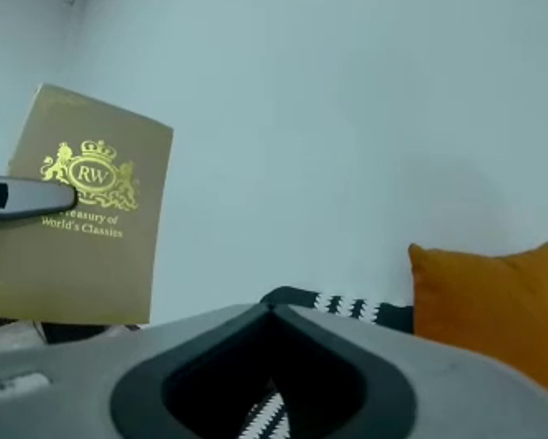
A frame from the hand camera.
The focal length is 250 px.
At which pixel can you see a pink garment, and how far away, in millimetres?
Not found.
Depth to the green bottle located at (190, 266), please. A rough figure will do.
No green bottle in view.
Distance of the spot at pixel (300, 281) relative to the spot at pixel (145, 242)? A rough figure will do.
575 millimeters.
